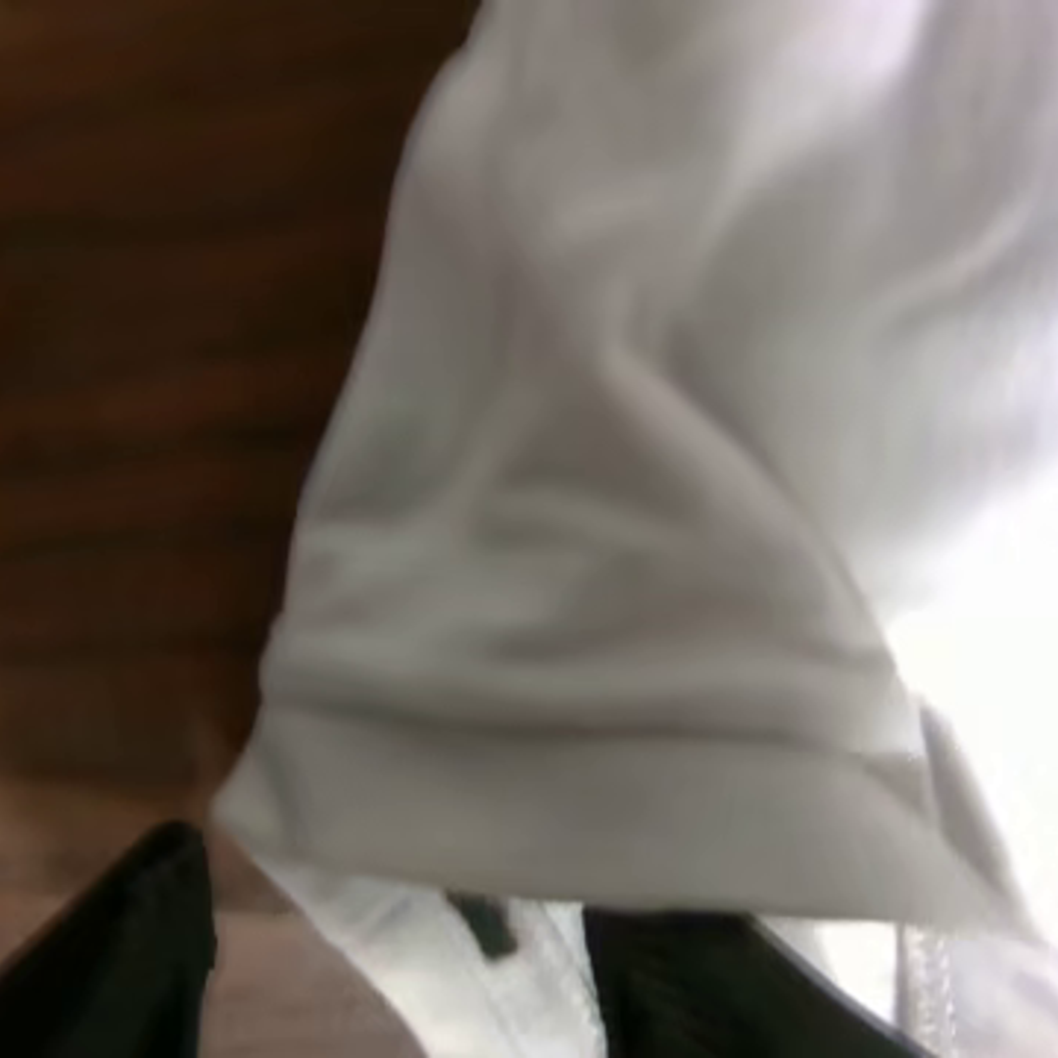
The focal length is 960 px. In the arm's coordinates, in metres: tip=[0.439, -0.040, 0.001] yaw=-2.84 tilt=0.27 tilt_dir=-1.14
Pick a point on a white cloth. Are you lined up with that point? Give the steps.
White cloth: at (833, 436)
Spot straight below the gripper: (389, 868)
Gap right in the picture ≈ 0.039 m
Gap up in the picture ≈ 0.044 m
Picture right, in the arm's axes = (cos(yaw), sin(yaw)) = (cos(-2.84), sin(-2.84)) = (-0.955, -0.297)
Picture up, in the arm's axes = (-sin(yaw), cos(yaw)) = (0.297, -0.955)
Move = gap right × picture right + gap up × picture up = 0.039 × (-0.955, -0.297) + 0.044 × (0.297, -0.955) = (-0.024, -0.054) m
Target = tip + move = (0.439, -0.040) + (-0.024, -0.054) = (0.415, -0.094) m
Distance to move = √((-0.024)² + (-0.054)²) = 0.059 m
Lined up (within 0.02 m)? 0.059 ≥ 0.02, so no
